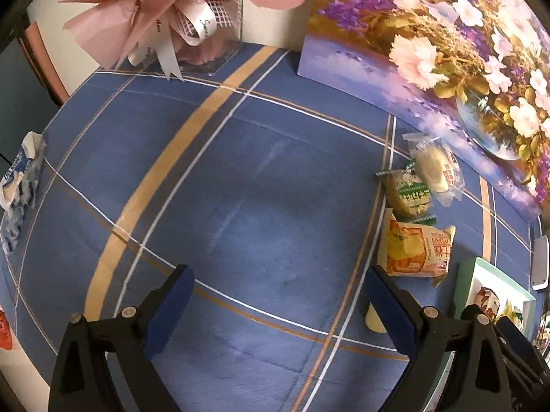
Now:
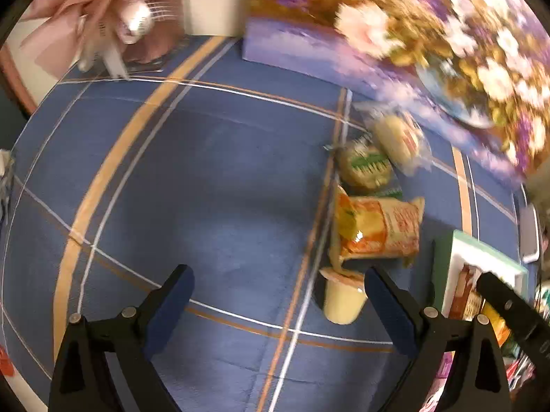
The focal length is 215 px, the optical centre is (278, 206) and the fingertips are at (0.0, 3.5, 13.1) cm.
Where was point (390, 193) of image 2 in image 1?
[426, 219]
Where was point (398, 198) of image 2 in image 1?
[434, 225]
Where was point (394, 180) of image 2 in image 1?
[431, 208]
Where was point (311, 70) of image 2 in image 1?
[361, 94]
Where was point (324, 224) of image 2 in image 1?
[371, 243]
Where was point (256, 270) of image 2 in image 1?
[311, 281]
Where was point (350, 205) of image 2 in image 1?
[399, 230]
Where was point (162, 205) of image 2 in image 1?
[222, 212]
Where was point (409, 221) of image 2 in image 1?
[443, 246]
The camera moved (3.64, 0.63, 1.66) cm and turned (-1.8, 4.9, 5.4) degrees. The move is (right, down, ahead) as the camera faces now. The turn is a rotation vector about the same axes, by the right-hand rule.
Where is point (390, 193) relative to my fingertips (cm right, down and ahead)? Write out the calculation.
Match in image 1: (426, 219)
Lens distortion: too large to triangulate
Depth ~ 19.5 cm
Right of the camera ~ 11.2 cm
Down from the camera ~ -1.4 cm
From the fingertips = (right, down, depth) - fingertips = (11.2, -1.4, 19.5) - (0.0, 3.5, 13.1) = (11.2, -4.9, 6.4) cm
Would the fingertips close on that exact spot? no
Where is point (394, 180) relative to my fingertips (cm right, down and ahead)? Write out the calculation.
Match in image 1: (431, 208)
Lens distortion: too large to triangulate
Depth ~ 20.5 cm
Right of the camera ~ 12.5 cm
Down from the camera ~ -2.8 cm
From the fingertips = (right, down, depth) - fingertips = (12.5, -2.8, 20.5) - (0.0, 3.5, 13.1) = (12.5, -6.3, 7.4) cm
Would the fingertips close on that exact spot? no
